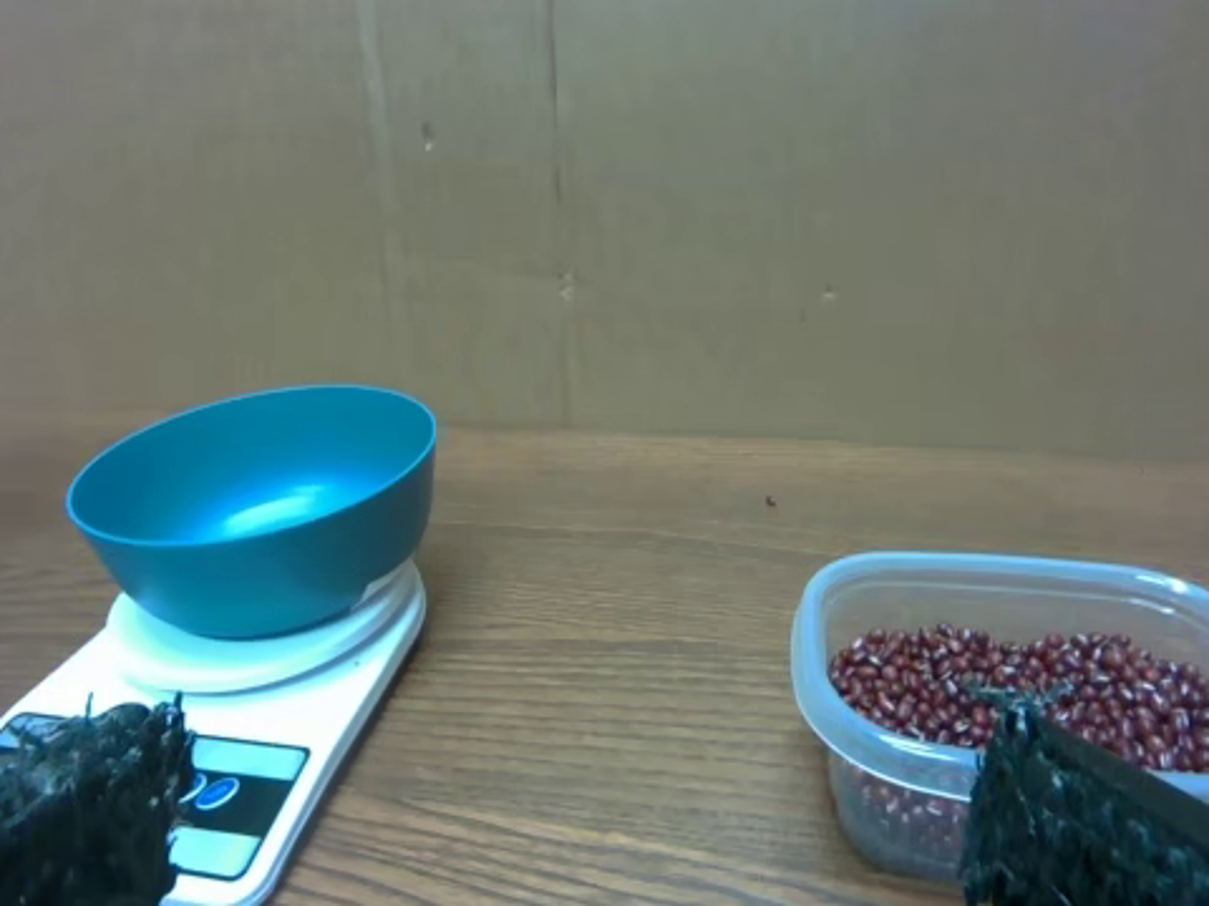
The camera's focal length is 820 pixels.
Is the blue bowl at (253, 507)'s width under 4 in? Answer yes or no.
No
